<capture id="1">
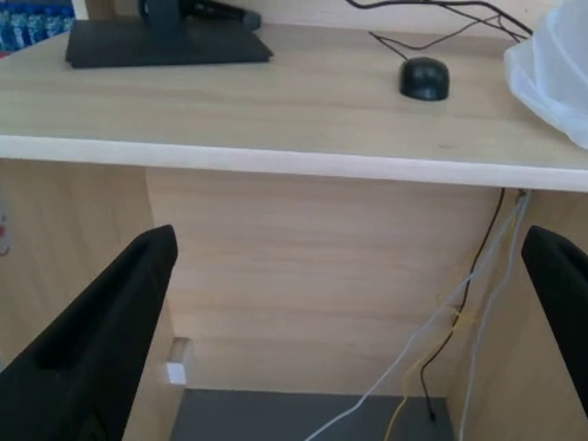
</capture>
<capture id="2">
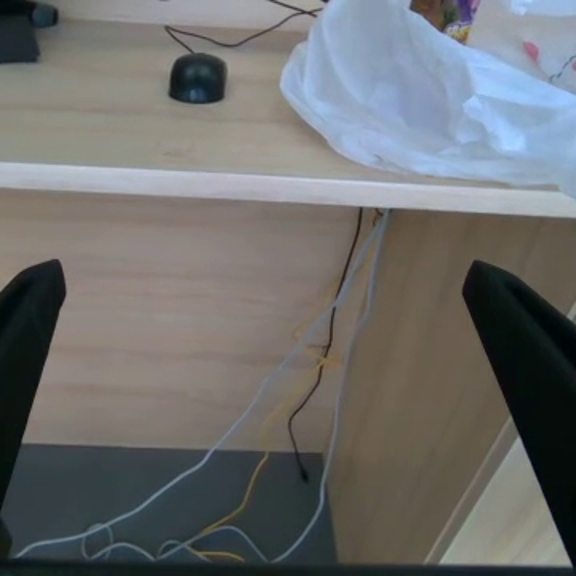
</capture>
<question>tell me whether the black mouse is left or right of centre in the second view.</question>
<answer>left</answer>
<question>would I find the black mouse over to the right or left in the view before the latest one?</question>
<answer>right</answer>
